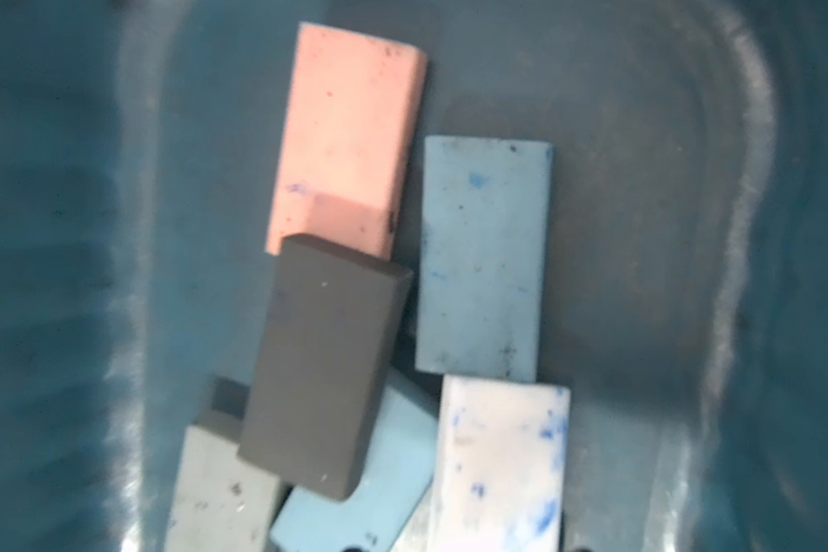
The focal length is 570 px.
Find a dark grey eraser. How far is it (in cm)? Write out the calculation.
Pixel: (336, 288)
Edges: (289, 482), (349, 249)
Apparent span = √((349 − 289)² + (482 − 249)²) = 241 px
Actual span ≈ 4.5 cm
Depth = focal length × actual span / apparent span = 570 × 4.5 / 241 = 10.6 cm
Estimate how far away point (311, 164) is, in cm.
11.3
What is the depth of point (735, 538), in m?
0.104
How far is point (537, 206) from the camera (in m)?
0.108
